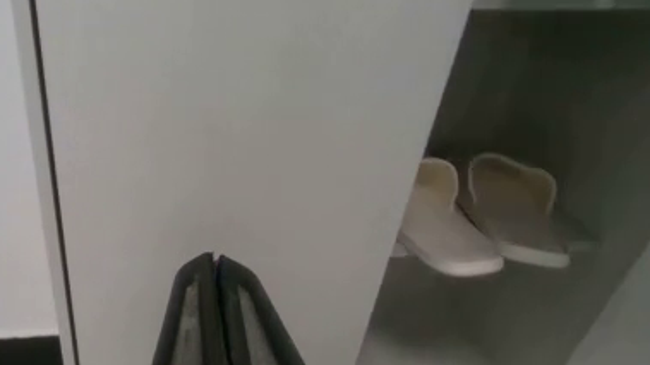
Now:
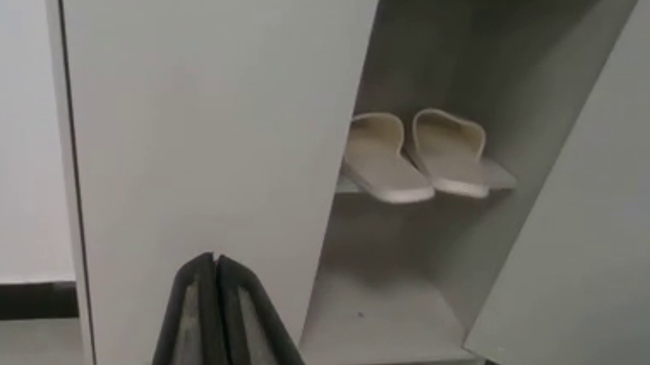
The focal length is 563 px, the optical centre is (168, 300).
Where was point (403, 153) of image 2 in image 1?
[459, 208]
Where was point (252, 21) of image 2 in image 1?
[290, 66]
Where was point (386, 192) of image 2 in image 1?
[445, 263]
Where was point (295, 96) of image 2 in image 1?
[342, 159]
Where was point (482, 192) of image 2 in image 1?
[562, 262]
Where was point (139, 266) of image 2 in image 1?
[140, 357]
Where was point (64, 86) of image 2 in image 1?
[38, 153]
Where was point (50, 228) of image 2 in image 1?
[39, 279]
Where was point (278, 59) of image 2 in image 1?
[322, 113]
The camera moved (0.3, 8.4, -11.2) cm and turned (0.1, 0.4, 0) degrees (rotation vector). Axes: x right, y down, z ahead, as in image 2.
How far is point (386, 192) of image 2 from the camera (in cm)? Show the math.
Same point in image 1: (445, 263)
Lens distortion: small
Without the rotation = (445, 263) rotated by (-0.1, -0.4, 0) degrees = (440, 264)
Disparity in y = 264 - 192 = 72 px
Pixels from centre = 264 - 300 = -36 px
Depth = (focal length * move down - pixels from centre * move ahead) / disparity = (563 * 8.4 - (-36) * (-11.2)) / 72 = (4729.2 - 403.2) / 72 = 4326 / 72 = 60.1 cm
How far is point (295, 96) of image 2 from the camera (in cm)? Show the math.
Same point in image 1: (342, 159)
Lens distortion: small
Without the rotation = (342, 159) rotated by (-0.1, -0.4, 0) degrees = (338, 160)
Disparity in y = 160 - 96 = 64 px
Pixels from centre = 160 - 300 = -140 px
Depth = (focal length * move down - pixels from centre * move ahead) / disparity = (563 * 8.4 - (-140) * (-11.2)) / 64 = (4729.2 - 1568) / 64 = 3161.2 / 64 = 49.4 cm
